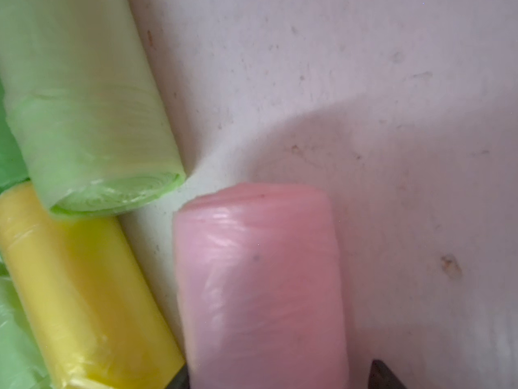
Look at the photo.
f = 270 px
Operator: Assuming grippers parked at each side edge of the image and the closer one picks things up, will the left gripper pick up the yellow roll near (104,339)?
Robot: yes
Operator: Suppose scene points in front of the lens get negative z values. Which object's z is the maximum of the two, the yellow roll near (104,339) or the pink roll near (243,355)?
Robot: the pink roll
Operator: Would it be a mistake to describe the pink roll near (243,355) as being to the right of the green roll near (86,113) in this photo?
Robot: no
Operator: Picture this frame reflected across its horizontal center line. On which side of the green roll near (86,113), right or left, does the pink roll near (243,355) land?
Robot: right
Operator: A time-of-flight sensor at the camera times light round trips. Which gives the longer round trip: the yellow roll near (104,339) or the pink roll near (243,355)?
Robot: the yellow roll
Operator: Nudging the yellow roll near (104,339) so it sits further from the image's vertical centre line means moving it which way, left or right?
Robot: left
